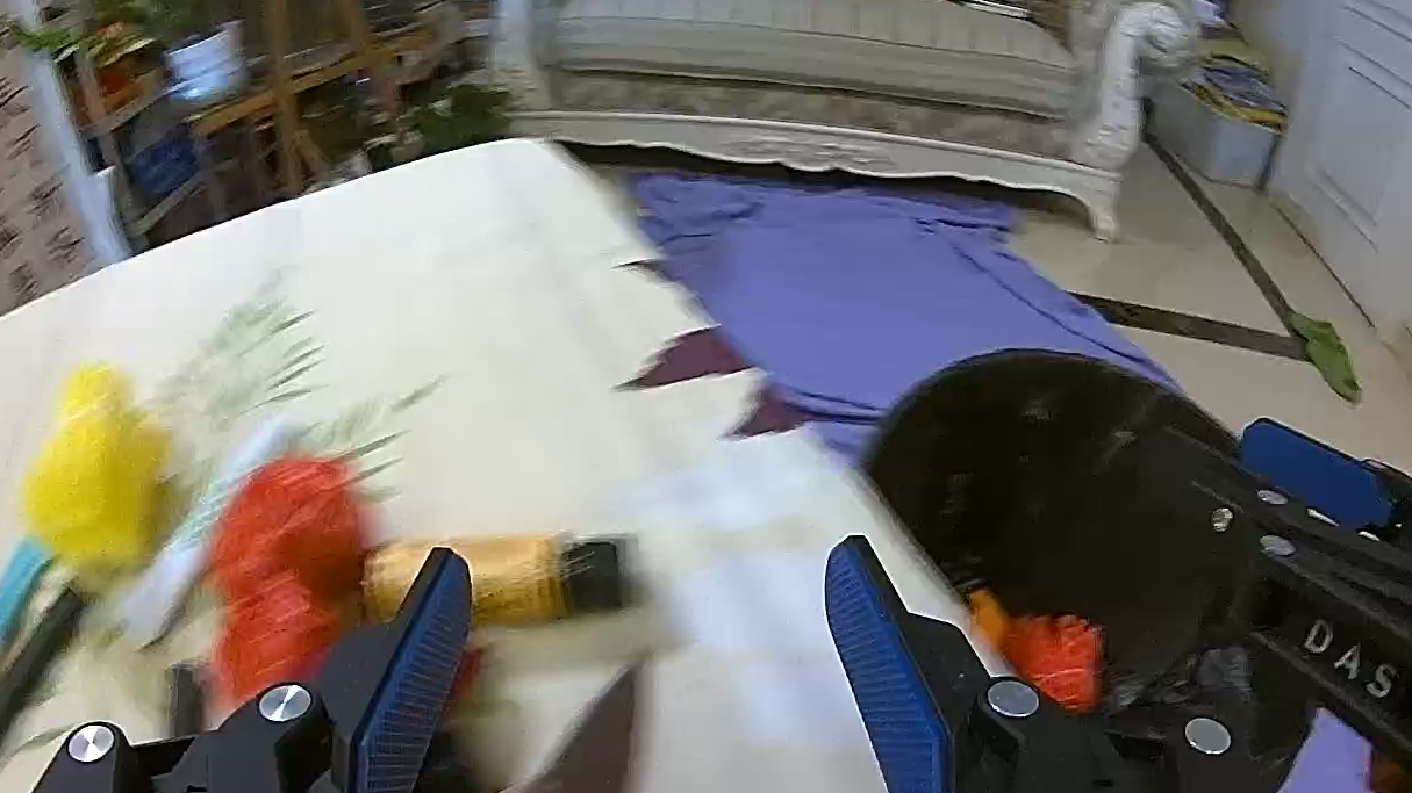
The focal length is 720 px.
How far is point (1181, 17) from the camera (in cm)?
116.2
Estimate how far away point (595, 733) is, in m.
0.165
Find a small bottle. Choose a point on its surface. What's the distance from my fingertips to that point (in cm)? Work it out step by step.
Where the fingertips would meet: pixel (645, 569), depth ≈ 13.1 cm
Small bottle: pixel (523, 579), depth ≈ 17.8 cm
Ahead = object depth - fingertip depth = 17.8 - 13.1 = 4.7 cm
Right of the fingertips ≈ -3.2 cm
Down from the fingertips ≈ 1.6 cm
Total distance = sqrt(ahead^2 + right^2 + down^2) = sqrt(4.7^2 + (-3.2)^2 + 1.6^2) = 5.9 cm
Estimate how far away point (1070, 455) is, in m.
0.381
